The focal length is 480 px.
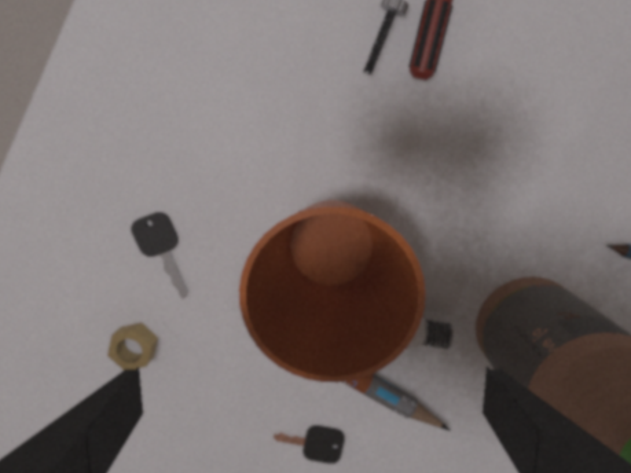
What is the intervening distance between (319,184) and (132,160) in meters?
0.11

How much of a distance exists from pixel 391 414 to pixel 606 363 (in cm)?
15.7

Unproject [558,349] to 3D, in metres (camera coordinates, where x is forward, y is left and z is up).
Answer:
(0.216, -0.111, -0.052)

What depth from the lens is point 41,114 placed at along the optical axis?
283 millimetres

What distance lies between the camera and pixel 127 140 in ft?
0.94

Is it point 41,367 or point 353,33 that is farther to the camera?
point 41,367

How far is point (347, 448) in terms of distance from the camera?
1.076 feet

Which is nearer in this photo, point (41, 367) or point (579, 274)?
point (579, 274)

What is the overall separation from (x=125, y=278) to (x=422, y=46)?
224 mm

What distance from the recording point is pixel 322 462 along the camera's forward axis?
328 mm

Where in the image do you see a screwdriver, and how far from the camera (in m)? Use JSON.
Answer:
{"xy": [432, 30], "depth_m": 0.253}

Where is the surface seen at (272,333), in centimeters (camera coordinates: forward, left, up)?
(22.1, 2.0, -4.5)

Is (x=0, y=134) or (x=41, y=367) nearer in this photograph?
(x=41, y=367)

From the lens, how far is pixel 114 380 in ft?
0.42

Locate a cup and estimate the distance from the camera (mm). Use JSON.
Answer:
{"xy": [331, 293], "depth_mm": 286}

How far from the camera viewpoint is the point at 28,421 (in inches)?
13.02

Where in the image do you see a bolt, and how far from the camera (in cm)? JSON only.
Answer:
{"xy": [386, 24], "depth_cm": 25.8}

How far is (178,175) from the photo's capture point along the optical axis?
11.37 inches

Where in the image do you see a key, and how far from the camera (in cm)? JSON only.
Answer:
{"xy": [160, 245], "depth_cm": 29.5}

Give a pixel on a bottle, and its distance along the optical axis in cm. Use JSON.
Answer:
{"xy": [582, 367], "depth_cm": 20.1}

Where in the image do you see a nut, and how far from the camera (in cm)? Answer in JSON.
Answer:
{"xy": [127, 355], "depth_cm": 31.0}

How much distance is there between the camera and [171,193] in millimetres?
291

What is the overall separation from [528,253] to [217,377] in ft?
0.70
